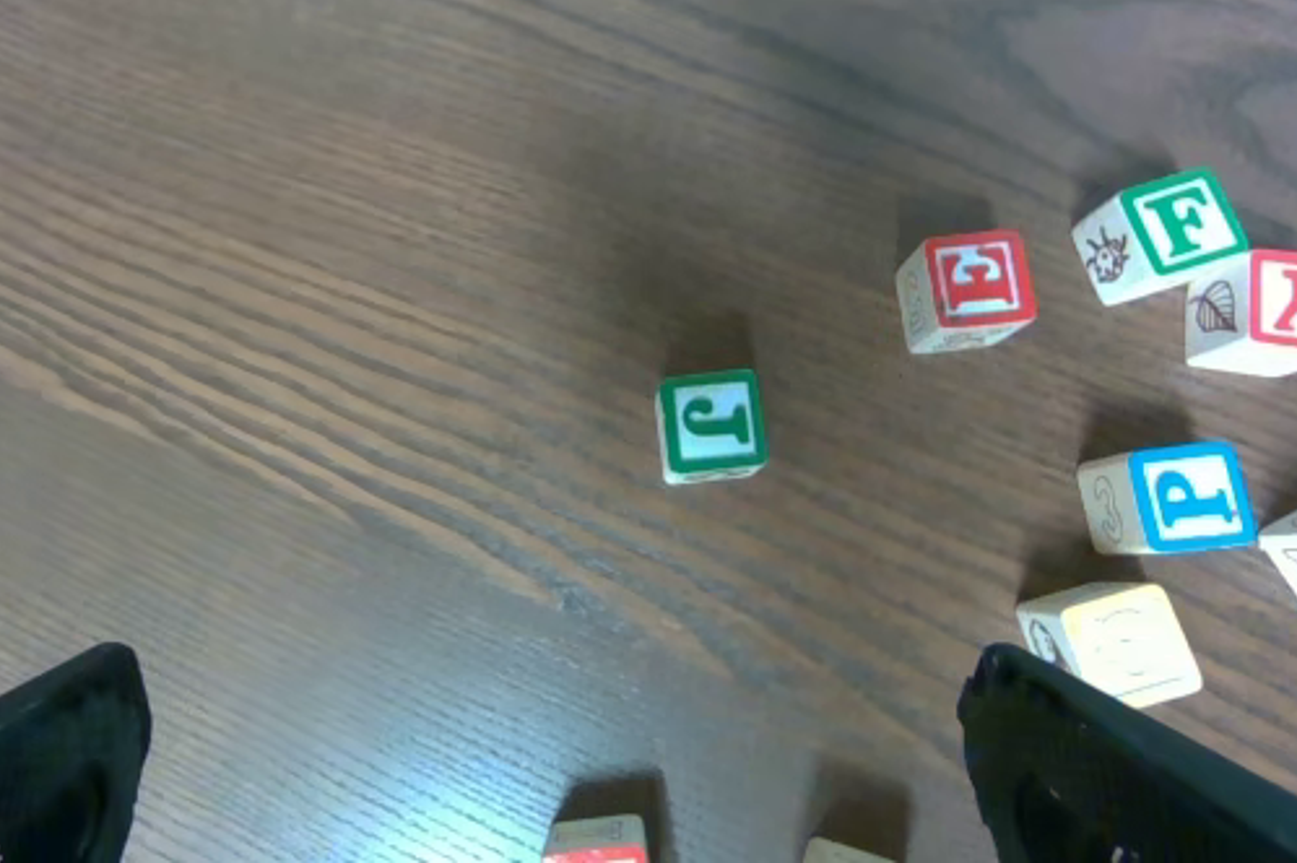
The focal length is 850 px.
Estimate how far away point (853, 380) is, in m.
0.288
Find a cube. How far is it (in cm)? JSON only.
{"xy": [965, 276], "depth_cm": 26.1}
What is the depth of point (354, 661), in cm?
28.5
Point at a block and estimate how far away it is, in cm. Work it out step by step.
Position in the image: (1160, 230)
Edges: (1135, 187), (1180, 284)
Size in pixels = sqrt((1180 - 1135)**2 + (284 - 187)**2) = 107 px
Physical size ~ 3.3 cm
Depth = focal length * physical size / size in pixels = 850 * 3.3 / 107 = 26.2 cm
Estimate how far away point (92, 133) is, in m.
0.337
